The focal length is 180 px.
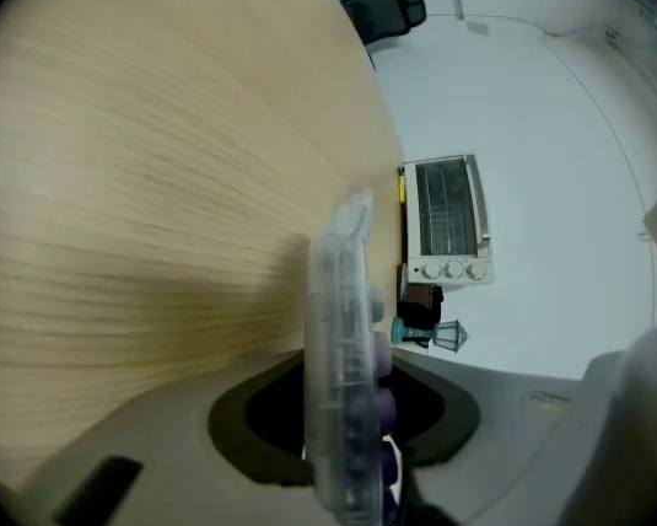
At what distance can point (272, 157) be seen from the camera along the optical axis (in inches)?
4.51

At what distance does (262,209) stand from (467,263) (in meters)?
0.531

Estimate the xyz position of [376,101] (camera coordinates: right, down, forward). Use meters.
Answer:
(0.119, -0.413, 0.373)

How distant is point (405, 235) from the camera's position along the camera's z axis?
620mm

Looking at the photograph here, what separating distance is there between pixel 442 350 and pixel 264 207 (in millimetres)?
841

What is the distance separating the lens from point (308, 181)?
0.151 metres

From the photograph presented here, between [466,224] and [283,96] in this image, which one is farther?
[466,224]

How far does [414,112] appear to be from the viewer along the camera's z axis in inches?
32.48

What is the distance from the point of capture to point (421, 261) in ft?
1.647

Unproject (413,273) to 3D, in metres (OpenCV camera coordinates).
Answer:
(0.247, 0.031, 0.509)

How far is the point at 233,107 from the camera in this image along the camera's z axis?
3.32 inches

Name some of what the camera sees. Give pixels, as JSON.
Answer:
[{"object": "calculator", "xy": [340, 317]}, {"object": "tabletop", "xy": [146, 194]}]

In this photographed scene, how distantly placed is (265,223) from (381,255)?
0.906 feet

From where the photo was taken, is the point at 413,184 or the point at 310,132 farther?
the point at 413,184

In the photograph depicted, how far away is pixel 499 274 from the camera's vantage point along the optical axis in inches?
22.71

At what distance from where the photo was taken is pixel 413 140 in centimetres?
82.2

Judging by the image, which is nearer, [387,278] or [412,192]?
[387,278]

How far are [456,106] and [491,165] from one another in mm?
425
